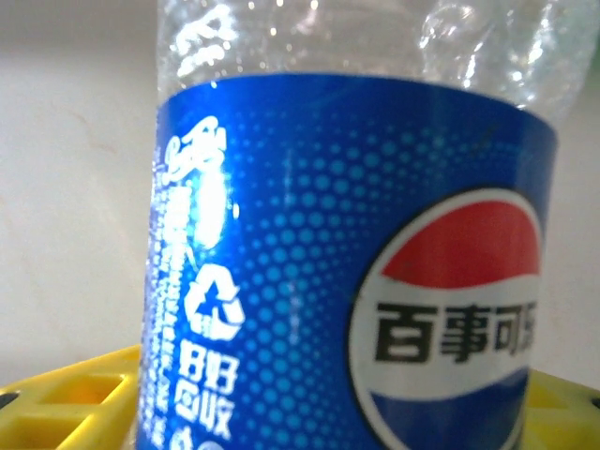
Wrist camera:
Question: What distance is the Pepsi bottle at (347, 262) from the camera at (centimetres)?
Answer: 4.4 cm

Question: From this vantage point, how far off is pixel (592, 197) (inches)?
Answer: 6.6 in

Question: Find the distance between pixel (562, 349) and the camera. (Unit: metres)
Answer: 0.165 m

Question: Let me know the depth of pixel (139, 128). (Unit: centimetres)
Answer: 16.2 cm

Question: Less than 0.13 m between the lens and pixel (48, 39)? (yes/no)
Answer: No

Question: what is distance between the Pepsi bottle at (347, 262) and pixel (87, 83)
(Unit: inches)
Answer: 6.6 in

